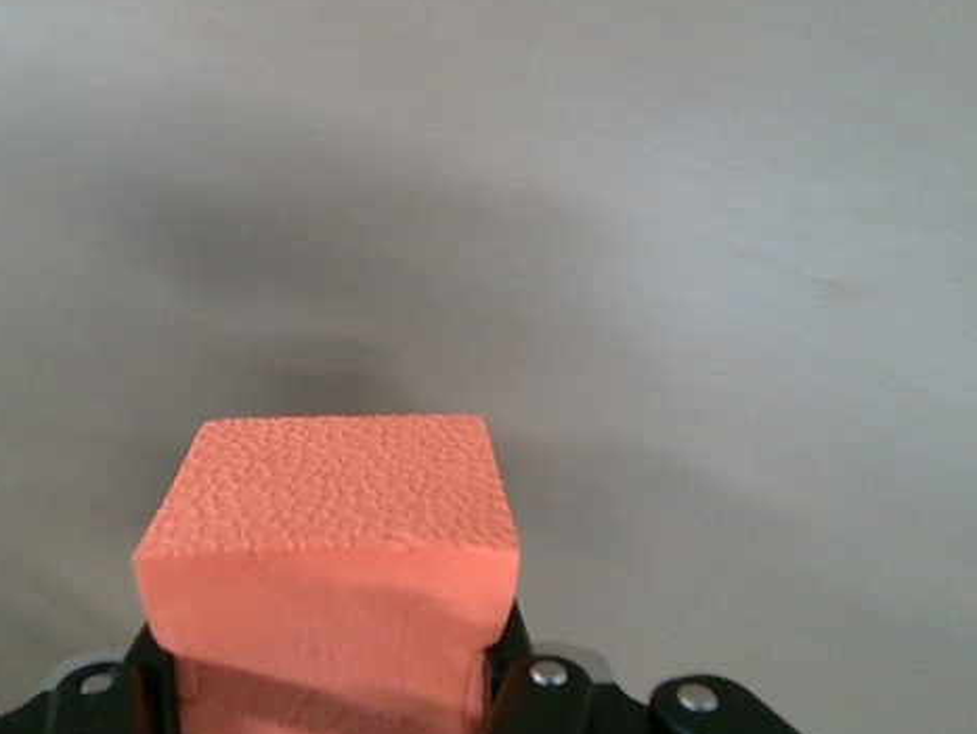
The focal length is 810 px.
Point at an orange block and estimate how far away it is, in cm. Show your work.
Location: (323, 560)
Endpoints: (145, 613), (506, 613)
Apparent size = 506 - 145 = 361 px
True size ≈ 5.5 cm
Depth = focal length · true size / apparent size = 810 · 5.5 / 361 = 12.3 cm
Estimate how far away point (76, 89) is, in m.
0.259
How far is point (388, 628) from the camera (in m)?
0.124
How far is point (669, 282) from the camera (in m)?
0.235
